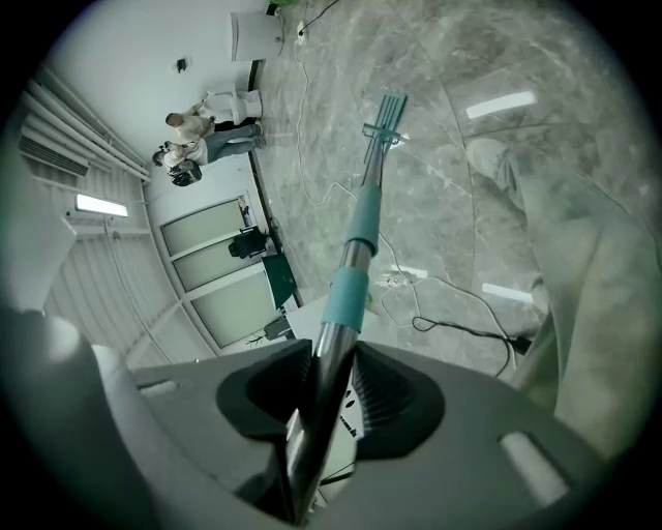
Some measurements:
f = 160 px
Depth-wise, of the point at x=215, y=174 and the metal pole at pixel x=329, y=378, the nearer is the metal pole at pixel x=329, y=378.
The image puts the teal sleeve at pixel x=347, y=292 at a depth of 0.3 ft.
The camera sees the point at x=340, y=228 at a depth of 3.7 ft.
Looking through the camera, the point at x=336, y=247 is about 4.2 ft away.
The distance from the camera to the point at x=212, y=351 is 10.4 ft.
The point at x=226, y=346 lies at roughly 11.3 ft from the camera.
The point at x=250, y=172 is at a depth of 10.4 ft.
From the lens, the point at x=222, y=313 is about 11.1 ft away.
